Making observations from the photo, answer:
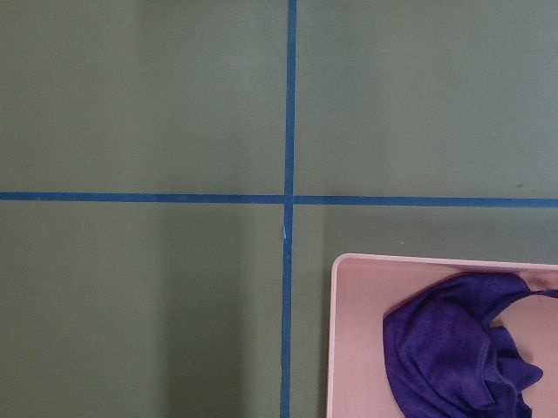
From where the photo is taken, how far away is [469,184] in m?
0.455

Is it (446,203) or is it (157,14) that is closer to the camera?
(446,203)

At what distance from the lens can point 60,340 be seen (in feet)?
1.474

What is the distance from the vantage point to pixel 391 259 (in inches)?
13.67

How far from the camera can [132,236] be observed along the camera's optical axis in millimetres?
461

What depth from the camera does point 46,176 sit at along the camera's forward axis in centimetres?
47.3

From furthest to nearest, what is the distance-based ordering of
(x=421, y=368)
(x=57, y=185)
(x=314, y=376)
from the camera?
(x=57, y=185) → (x=314, y=376) → (x=421, y=368)

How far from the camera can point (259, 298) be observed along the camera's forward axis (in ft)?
1.470

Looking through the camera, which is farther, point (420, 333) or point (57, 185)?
point (57, 185)

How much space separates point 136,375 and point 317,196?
28.2 cm

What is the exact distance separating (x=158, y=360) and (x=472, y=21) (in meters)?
0.535

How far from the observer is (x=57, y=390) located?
0.443 m

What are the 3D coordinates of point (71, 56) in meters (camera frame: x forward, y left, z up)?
(0.490, 0.254, 0.185)

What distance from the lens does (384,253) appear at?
44.9cm

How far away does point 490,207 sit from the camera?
45.2cm

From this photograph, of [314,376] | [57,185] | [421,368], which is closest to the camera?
[421,368]

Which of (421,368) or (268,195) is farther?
(268,195)

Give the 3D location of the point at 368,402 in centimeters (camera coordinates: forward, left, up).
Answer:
(42.7, -9.4, -20.7)

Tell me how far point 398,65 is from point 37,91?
43.5 cm

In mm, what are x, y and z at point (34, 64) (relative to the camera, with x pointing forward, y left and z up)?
(491, 300, 176)

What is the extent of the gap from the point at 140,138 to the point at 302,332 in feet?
0.952

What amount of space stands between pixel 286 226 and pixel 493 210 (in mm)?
232

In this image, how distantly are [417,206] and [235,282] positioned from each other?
0.221 metres
